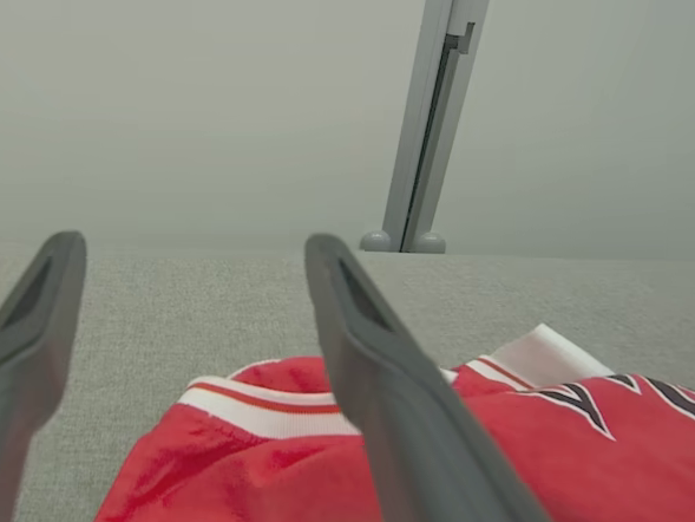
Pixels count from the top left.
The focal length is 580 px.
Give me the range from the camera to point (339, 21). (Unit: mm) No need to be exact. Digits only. 625
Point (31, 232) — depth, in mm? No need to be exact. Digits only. 663
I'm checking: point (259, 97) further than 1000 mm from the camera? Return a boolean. false
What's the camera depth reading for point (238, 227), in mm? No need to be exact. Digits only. 723
